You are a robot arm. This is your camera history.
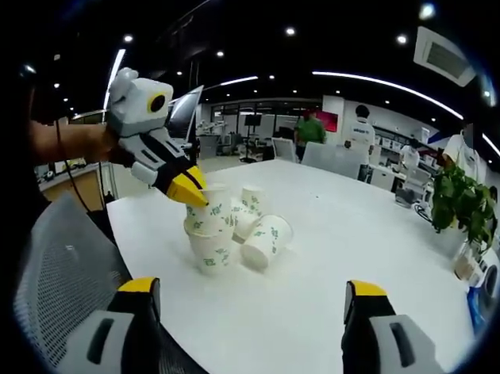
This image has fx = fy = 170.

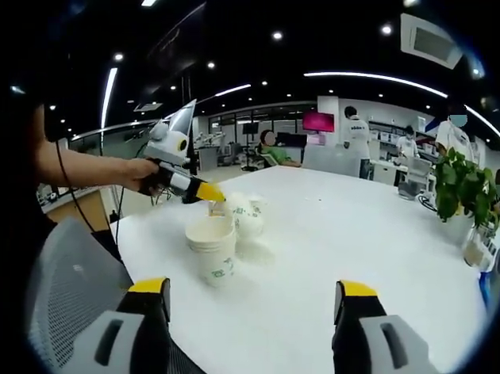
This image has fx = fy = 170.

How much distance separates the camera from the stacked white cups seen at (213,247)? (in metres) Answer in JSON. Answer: {"answer_m": 0.205}
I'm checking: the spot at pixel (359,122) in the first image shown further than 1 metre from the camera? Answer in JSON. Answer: {"answer": true}
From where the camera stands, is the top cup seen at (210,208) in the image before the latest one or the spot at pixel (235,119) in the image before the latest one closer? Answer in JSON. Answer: {"answer": "top cup seen at (210,208) in the image before the latest one"}
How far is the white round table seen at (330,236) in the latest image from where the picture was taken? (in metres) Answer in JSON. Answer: {"answer_m": 0.365}
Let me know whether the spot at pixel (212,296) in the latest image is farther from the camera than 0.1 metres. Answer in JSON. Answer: {"answer": true}
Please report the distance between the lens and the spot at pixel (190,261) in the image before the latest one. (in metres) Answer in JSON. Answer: {"answer_m": 0.261}
